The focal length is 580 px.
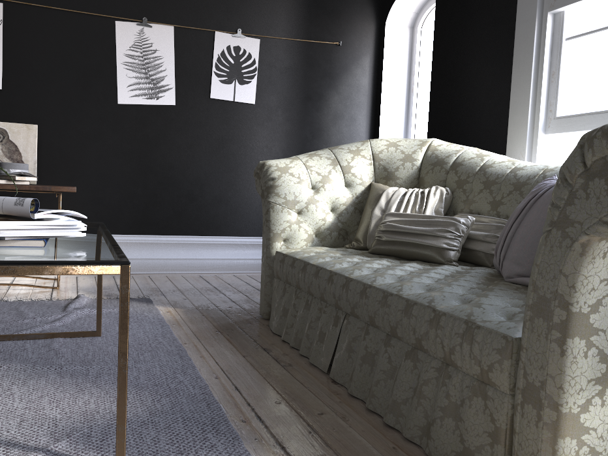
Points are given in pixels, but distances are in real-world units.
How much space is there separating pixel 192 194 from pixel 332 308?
2806mm

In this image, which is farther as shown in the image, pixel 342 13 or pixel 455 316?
pixel 342 13

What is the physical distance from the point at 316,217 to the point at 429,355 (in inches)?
66.6

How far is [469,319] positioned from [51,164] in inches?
155

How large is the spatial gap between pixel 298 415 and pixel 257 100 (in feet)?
12.2

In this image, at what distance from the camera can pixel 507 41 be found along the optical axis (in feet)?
12.9

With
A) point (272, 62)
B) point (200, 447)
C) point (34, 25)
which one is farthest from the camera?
point (272, 62)

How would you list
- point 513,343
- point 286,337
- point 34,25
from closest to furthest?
point 513,343
point 286,337
point 34,25

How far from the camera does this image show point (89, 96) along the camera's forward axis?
4684 millimetres

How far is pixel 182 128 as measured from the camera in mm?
4974

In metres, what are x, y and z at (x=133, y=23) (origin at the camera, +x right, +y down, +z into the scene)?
(-1.39, -1.67, 4.77)

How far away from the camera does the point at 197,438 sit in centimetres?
174

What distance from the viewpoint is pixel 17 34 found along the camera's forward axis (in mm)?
4467

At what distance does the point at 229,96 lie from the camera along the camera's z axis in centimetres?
509

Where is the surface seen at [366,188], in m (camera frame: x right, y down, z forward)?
(0.39, -0.24, 3.54)

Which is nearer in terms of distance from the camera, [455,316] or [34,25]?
[455,316]

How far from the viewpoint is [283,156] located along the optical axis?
5327 mm

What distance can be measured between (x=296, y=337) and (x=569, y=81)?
2.20 m

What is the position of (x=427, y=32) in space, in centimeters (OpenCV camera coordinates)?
(116, -184, 544)

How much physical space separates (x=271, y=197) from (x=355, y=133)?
2.42m

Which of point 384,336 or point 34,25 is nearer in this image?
point 384,336

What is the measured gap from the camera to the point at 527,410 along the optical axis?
4.58 feet

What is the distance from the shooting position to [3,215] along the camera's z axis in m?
1.79
